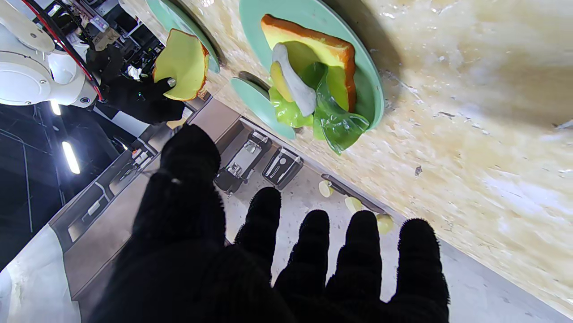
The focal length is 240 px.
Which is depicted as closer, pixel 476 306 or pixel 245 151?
pixel 476 306

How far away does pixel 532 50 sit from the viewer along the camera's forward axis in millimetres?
121

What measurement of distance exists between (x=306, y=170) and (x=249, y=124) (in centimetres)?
27.1

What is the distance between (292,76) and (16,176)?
11.894ft

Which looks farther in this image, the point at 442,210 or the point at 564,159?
the point at 442,210

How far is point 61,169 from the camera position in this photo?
3004mm

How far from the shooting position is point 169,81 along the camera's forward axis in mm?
437

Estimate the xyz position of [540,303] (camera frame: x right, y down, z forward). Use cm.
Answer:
(40.4, 21.8, 37.4)

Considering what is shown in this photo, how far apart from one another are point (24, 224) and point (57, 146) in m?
1.312

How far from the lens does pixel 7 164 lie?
249.4cm

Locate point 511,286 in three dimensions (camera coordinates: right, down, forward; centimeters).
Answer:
(38.0, 20.2, 40.1)

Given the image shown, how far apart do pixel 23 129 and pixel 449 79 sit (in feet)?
14.231

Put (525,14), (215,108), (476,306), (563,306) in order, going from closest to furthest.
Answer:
(525,14) < (563,306) < (476,306) < (215,108)

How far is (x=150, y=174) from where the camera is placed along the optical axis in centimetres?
86.5

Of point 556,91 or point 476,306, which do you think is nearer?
point 556,91

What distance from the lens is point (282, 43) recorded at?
243 millimetres

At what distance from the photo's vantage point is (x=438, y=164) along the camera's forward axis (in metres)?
0.262

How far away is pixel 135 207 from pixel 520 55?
955 millimetres

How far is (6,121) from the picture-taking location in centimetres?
280.9

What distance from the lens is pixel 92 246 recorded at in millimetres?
800

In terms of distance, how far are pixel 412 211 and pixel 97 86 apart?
56.5 cm

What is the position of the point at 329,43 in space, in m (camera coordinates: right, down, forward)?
(0.038, -0.101, 0.204)

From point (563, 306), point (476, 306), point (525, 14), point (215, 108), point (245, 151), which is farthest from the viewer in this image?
point (215, 108)
